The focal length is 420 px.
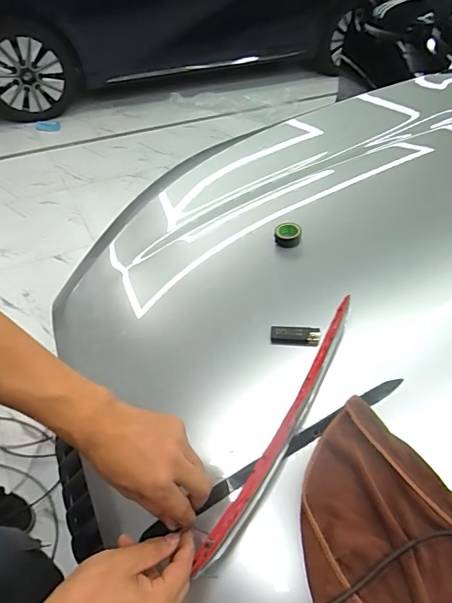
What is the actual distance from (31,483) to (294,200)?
4.490 ft

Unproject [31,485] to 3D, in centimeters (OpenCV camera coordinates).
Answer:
(-62.8, 59.1, 133.9)

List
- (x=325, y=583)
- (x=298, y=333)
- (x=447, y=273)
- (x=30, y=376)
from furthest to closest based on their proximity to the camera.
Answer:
1. (x=447, y=273)
2. (x=298, y=333)
3. (x=325, y=583)
4. (x=30, y=376)

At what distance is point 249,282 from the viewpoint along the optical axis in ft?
6.63

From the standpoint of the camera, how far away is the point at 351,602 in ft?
1.32

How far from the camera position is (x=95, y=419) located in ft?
1.29

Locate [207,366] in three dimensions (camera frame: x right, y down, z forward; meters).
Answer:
(-0.087, 0.309, 1.976)

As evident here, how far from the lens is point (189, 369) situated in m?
1.96

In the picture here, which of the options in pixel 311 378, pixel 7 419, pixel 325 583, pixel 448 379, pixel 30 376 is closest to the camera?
pixel 30 376

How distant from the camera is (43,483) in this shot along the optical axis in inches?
53.44

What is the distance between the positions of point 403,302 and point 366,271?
0.24m

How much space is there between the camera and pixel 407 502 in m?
0.43

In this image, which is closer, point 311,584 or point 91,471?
point 311,584

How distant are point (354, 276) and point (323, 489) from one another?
1.73 m

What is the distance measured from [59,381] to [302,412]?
0.28 meters

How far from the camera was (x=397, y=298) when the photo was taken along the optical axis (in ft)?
6.41

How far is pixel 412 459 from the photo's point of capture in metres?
0.45

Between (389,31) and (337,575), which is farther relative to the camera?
(389,31)

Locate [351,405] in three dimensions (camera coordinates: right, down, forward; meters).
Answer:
(0.150, 0.125, 0.497)

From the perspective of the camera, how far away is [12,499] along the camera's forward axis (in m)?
1.29

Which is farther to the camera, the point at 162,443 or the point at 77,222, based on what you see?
the point at 77,222

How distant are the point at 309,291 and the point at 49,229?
56.72 inches

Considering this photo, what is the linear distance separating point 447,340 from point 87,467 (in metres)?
1.66
